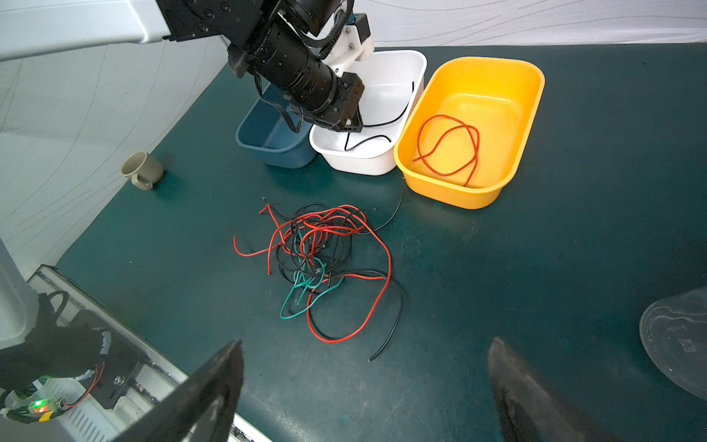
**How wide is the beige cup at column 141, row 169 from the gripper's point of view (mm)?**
about 82 millimeters

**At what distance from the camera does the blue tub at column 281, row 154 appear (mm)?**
about 437 millimeters

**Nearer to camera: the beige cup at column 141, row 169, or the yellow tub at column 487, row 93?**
the yellow tub

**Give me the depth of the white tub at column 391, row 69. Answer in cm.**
about 50.4 centimeters

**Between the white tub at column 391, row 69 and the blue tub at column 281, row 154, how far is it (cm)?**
about 27.4 centimeters

